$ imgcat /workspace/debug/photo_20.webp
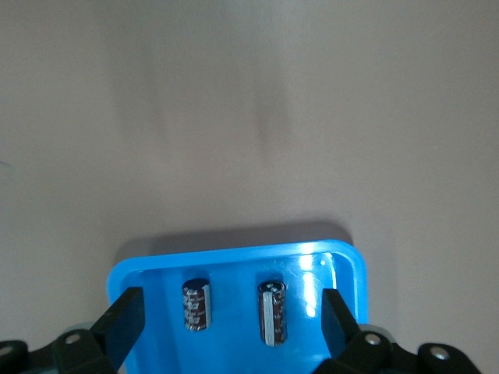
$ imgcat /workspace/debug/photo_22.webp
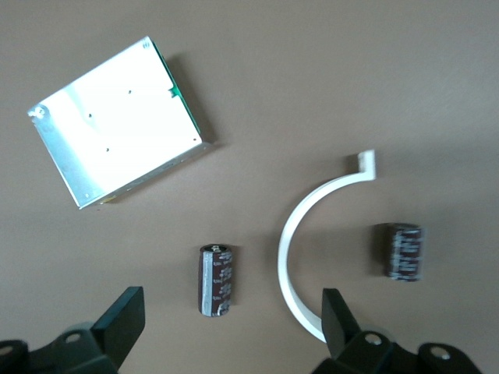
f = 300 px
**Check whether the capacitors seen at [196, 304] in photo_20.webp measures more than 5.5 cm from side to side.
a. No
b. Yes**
a. No

